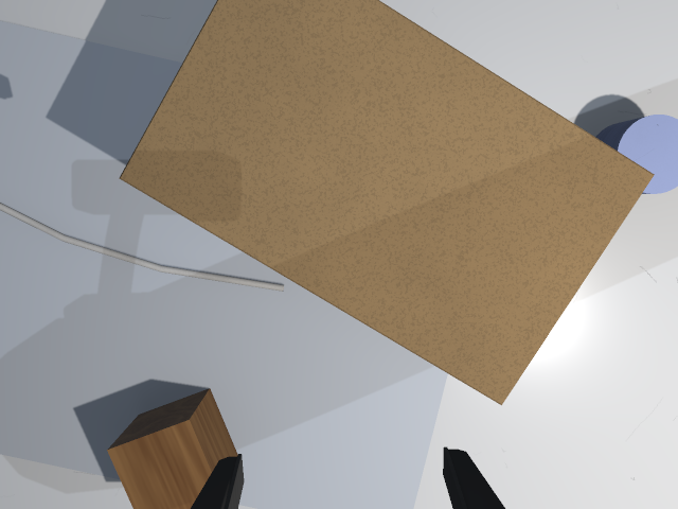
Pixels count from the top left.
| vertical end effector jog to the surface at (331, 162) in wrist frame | 3.7 cm up |
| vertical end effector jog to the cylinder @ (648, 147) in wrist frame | 3.8 cm up |
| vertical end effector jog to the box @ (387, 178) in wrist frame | 3.0 cm up |
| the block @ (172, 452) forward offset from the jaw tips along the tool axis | 17.7 cm |
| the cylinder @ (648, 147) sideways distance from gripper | 16.8 cm right |
